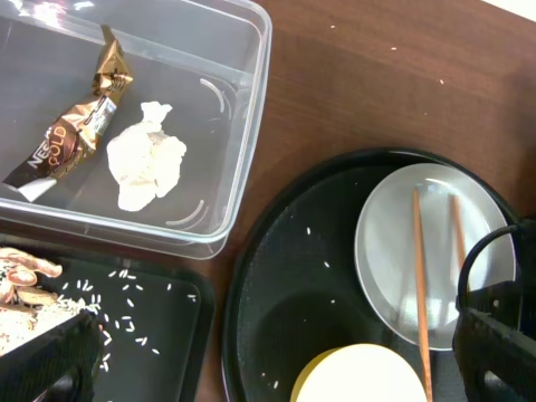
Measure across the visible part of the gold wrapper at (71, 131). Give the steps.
True size ≈ 14.0 cm
Edges: (28, 200), (122, 51)
Size in the image = √((122 − 28)² + (200 − 51)²) = 176 px
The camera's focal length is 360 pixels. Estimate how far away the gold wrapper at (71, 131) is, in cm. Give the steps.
Distance from the camera = focal length × true size / size in the image = 360 × 14.0 / 176 = 28.6 cm
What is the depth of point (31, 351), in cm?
7.1
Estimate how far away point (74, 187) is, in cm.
31.3
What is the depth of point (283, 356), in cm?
32.7
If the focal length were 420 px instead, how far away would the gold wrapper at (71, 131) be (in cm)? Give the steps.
Distance from the camera = focal length × true size / size in the image = 420 × 14.0 / 176 = 33.4 cm
